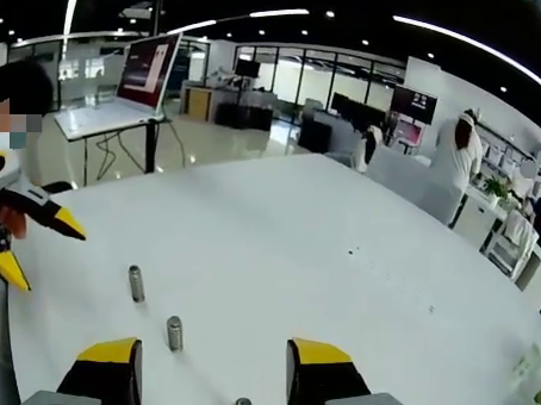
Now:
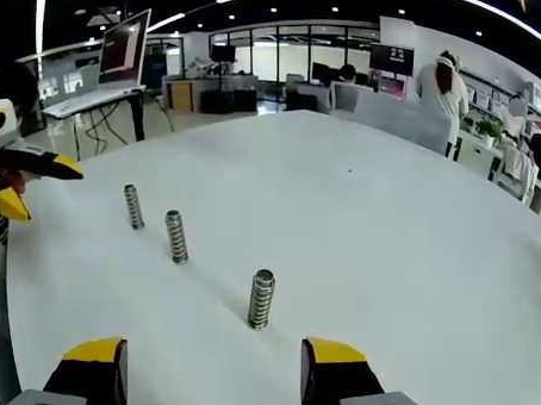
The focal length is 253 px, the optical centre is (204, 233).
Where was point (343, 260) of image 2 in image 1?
hidden
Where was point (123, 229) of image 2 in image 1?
[124, 298]
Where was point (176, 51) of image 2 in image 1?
[201, 56]
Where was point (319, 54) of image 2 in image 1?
[342, 83]
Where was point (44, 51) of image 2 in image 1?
[71, 34]
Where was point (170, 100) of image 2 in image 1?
[187, 106]
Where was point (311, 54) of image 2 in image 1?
[334, 82]
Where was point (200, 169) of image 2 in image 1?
[206, 230]
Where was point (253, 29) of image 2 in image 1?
[280, 47]
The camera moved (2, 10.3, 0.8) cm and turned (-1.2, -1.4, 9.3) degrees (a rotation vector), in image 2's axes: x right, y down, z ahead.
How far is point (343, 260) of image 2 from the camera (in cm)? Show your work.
In image 1: hidden, so can't triangulate
Estimated depth ~ 24.5 cm
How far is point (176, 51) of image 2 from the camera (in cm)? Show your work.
In image 1: (201, 56)
Lens distortion: too large to triangulate
Estimated depth ~ 504.7 cm
